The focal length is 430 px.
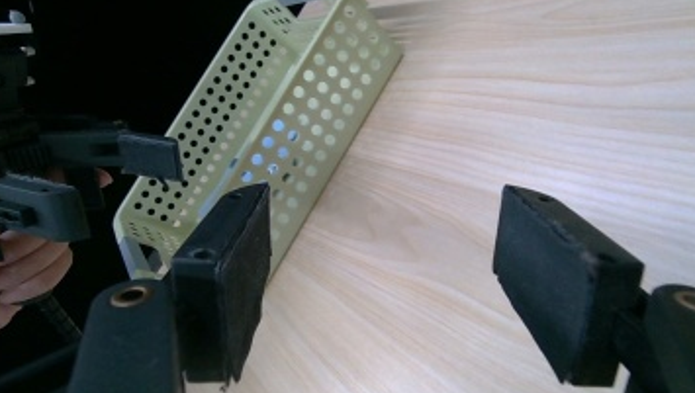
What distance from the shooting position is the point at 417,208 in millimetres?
284

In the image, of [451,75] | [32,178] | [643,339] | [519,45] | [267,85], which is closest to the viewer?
[643,339]

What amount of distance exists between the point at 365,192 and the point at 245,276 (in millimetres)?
249

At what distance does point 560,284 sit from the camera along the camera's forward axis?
3.01 inches

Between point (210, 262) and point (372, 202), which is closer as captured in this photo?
point (210, 262)

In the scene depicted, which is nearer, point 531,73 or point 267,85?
point 531,73

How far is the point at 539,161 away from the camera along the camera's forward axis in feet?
0.778

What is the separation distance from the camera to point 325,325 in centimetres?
29.3

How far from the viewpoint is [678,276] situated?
0.567ft

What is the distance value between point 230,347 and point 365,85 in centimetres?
31.0

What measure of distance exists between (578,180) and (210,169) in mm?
399

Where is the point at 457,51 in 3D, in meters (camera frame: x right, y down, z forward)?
(0.085, -0.112, 0.325)

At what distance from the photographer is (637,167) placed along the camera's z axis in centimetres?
20.1

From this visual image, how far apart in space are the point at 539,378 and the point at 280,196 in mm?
218

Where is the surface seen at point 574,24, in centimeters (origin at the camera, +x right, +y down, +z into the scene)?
(14.1, -10.7, 26.0)

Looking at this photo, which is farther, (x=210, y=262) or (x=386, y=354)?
(x=386, y=354)

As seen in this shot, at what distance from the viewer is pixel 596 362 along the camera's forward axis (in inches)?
2.85

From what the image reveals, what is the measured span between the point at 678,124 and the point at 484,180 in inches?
3.78

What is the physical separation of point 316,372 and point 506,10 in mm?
288

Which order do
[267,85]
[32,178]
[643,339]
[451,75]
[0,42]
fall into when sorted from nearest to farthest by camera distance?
[643,339] → [32,178] → [0,42] → [451,75] → [267,85]

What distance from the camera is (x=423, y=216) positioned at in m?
0.277

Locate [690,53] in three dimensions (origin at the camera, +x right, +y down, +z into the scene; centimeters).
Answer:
(16.7, -7.0, 20.6)

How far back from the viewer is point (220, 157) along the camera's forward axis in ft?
1.654
